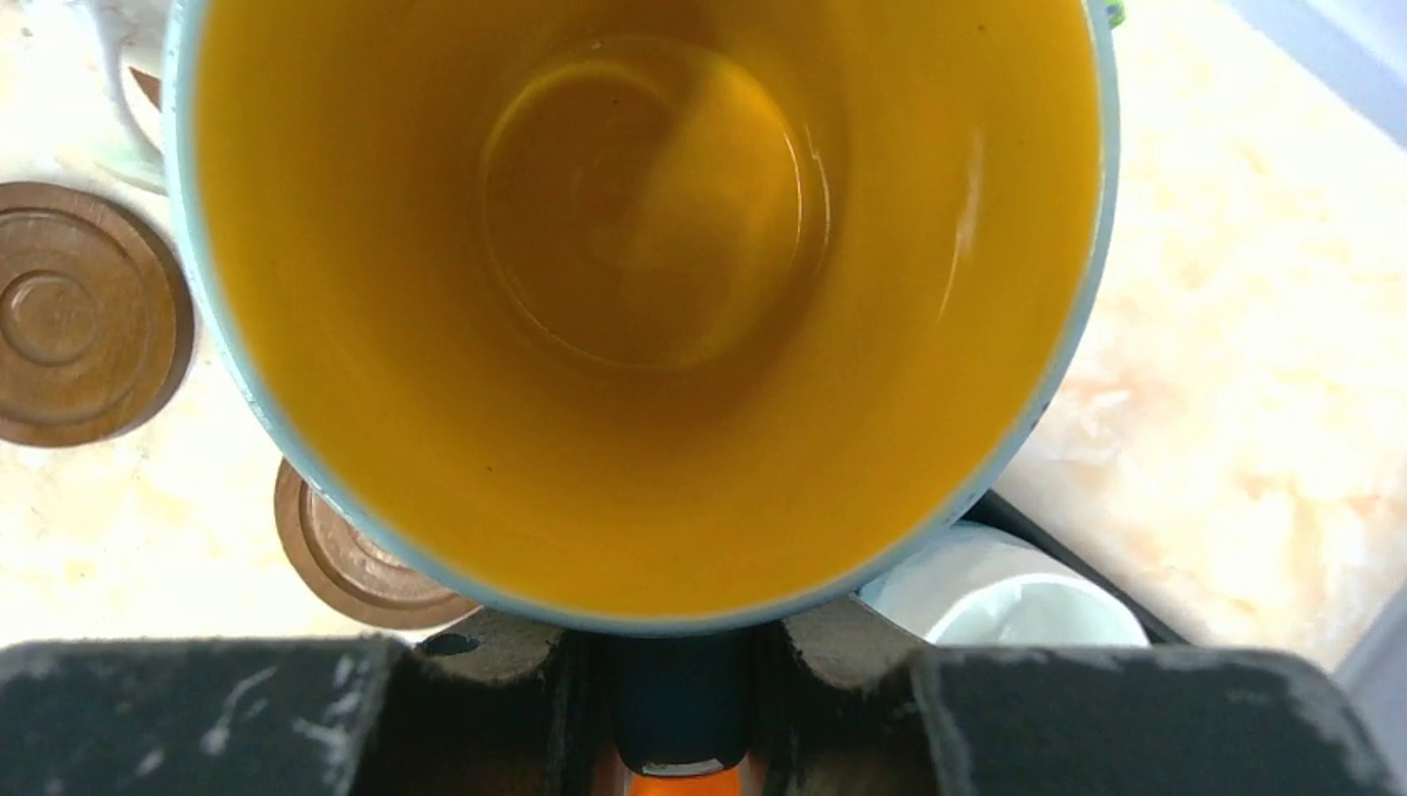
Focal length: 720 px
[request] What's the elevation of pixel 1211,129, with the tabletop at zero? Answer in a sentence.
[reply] It's 0 mm up.
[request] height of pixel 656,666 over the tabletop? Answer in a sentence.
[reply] It's 228 mm up.
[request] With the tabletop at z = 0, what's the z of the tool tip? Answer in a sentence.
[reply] The drop is 172 mm.
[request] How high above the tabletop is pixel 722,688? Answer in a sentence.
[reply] Its height is 226 mm.
